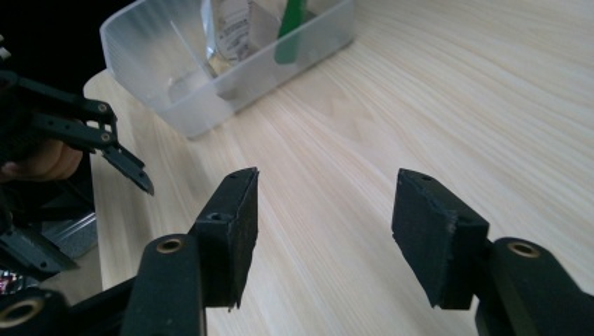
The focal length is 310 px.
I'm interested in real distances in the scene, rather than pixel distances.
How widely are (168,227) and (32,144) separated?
11.3 centimetres

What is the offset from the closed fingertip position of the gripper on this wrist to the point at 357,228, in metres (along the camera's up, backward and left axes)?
(-0.035, -0.094, -0.033)

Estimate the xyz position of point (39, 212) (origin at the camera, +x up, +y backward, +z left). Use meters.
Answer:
(-0.166, -1.133, 0.963)

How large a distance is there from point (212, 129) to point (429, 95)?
20.8 centimetres

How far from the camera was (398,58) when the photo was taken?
0.965 feet

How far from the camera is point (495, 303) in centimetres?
6.4

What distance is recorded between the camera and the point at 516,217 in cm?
18.1

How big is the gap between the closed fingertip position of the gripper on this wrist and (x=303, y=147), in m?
0.154

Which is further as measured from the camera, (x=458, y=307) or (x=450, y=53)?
(x=450, y=53)

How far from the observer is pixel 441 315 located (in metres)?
0.164

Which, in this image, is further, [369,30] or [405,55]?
[369,30]

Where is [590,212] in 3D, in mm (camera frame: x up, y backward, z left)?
(-25, -171, -166)

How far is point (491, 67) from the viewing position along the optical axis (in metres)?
0.253

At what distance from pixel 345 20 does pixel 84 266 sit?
409mm

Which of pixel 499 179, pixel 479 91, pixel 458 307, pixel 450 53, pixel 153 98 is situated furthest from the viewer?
pixel 153 98

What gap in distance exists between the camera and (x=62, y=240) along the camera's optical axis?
3.925ft

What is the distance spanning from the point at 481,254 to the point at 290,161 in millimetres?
196

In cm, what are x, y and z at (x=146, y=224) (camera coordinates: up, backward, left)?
(-5.0, -26.6, 13.2)

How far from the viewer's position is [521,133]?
211mm

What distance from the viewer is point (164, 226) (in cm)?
25.9

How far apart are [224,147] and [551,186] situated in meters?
0.252

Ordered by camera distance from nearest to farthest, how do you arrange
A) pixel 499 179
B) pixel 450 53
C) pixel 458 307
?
pixel 458 307 < pixel 499 179 < pixel 450 53

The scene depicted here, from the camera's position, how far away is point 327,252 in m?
0.204

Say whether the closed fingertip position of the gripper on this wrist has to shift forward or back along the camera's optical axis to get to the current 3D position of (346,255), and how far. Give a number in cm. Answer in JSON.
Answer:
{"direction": "forward", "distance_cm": 8.6}

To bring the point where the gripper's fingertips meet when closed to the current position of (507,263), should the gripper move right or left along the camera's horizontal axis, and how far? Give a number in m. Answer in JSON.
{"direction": "right", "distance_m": 0.034}

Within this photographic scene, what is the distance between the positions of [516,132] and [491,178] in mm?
44

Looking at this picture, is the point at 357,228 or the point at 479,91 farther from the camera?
the point at 479,91
